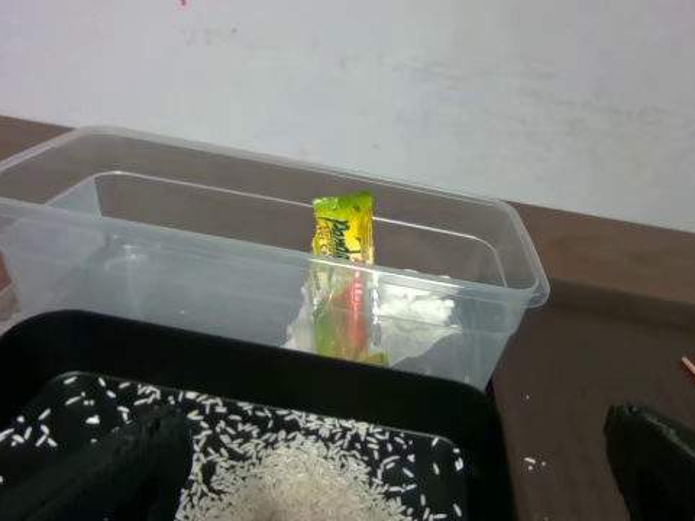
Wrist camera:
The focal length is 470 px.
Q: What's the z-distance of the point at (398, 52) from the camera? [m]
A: 0.526 meters
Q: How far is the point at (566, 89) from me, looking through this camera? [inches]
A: 20.9 inches
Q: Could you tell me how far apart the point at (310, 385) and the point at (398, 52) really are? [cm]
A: 40.1 centimeters
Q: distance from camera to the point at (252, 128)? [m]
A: 0.580 meters
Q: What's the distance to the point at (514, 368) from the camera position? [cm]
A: 34.4 centimeters
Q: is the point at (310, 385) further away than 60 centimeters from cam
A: No
